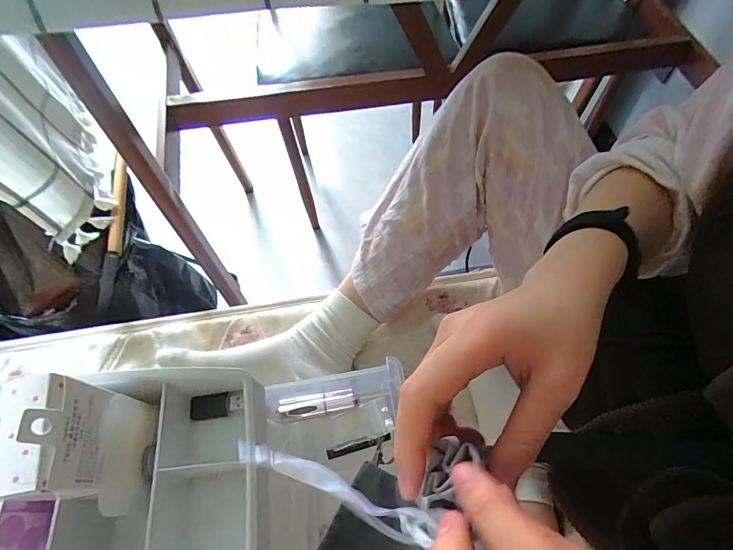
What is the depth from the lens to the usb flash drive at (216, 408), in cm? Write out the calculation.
Edges: (189, 410), (243, 402)
Physical size across the line of sight ≈ 4.4 cm
Size in pixels = sqrt((243 - 189)^2 + (410 - 402)^2) = 55 px
Focal length ≈ 390 px
Depth = focal length * physical size / size in pixels = 390 * 4.4 / 55 = 31.2 cm
